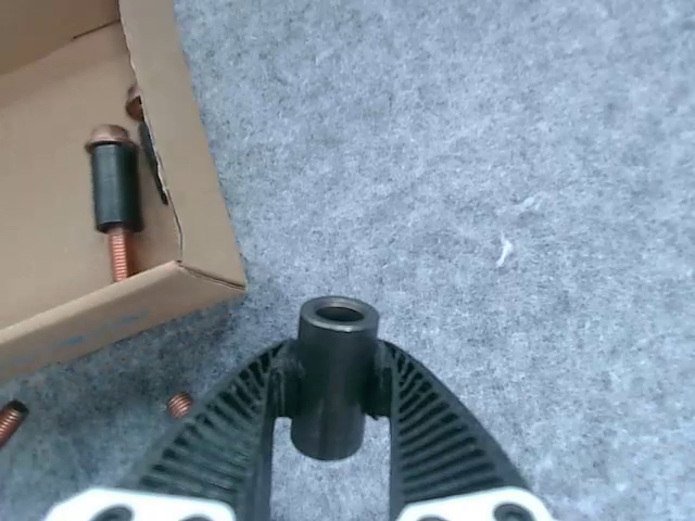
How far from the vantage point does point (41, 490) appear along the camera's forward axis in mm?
202

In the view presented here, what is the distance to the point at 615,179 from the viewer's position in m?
0.180

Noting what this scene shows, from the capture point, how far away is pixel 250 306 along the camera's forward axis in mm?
198

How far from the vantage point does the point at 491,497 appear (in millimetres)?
75

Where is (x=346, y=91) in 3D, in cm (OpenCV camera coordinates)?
(-0.5, -7.1, 20.6)

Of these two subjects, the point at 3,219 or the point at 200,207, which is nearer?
the point at 200,207

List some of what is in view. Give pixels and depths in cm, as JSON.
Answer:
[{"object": "upright sleeve", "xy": [338, 326], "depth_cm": 11.3}]

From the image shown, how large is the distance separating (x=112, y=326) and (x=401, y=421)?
12.9cm

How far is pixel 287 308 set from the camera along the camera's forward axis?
19.5 cm

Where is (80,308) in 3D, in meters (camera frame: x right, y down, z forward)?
(-0.087, 0.015, 0.154)

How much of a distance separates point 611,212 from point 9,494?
26.7cm

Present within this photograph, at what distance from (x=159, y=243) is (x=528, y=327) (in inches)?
5.97

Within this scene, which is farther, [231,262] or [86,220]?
[86,220]

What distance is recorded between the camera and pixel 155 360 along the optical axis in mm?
202

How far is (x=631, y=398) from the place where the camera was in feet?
0.546

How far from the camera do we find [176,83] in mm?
198

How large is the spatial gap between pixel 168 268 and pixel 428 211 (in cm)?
9.7

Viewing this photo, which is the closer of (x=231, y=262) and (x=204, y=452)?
(x=204, y=452)
